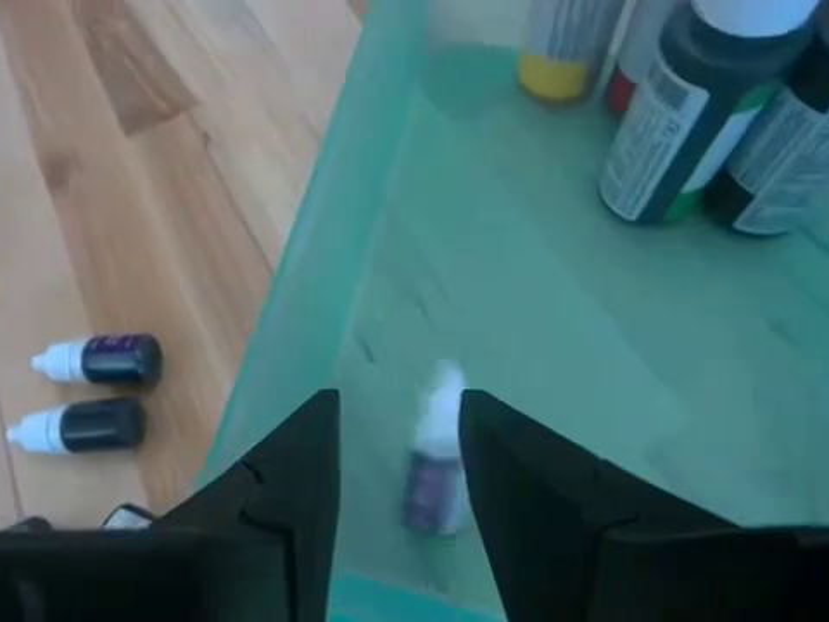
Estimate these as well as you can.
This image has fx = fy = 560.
Suppose someone insists the dark bottle at pixel <109, 360> is not closer to the camera than the white cap at pixel <746, 25>. Are they wrong or right?
A. wrong
B. right
B
An instruction says 'move ___ from the white cap at pixel <746, 25> to reach the dark bottle at pixel <109, 360>' in the camera's view. Which word would make it wrong, left or right?
A. left
B. right
B
To start with the rightmost of the two items in the image, which should the arm pick up, the white cap at pixel <746, 25> or the dark bottle at pixel <109, 360>?
A. the white cap
B. the dark bottle
A
If you crop this photo a little at a time from the bottom edge, which of the white cap at pixel <746, 25> or the dark bottle at pixel <109, 360> gets cut off first?
A. the white cap
B. the dark bottle
B
If you were moving the green tray at pixel <684, 339> instead, would you move it left or right, as the camera sees it, to put it dead centre?
A. left
B. right
A
